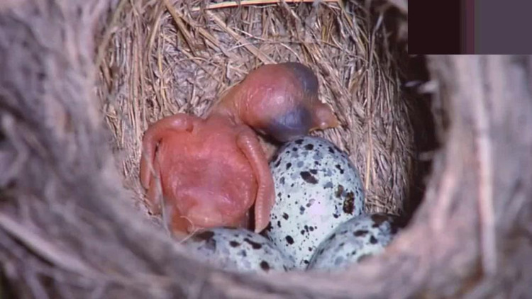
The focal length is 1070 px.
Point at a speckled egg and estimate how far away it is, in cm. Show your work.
Location: (311, 195)
Edge pixels: (296, 266), (325, 140)
Apparent span = √((325 − 296)² + (266 − 140)²) = 129 px
Actual span ≈ 2.0 cm
Depth = focal length × actual span / apparent span = 1070 × 2.0 / 129 = 16.6 cm
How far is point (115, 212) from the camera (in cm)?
13.1
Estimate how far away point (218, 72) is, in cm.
18.5
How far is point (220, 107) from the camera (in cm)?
18.0
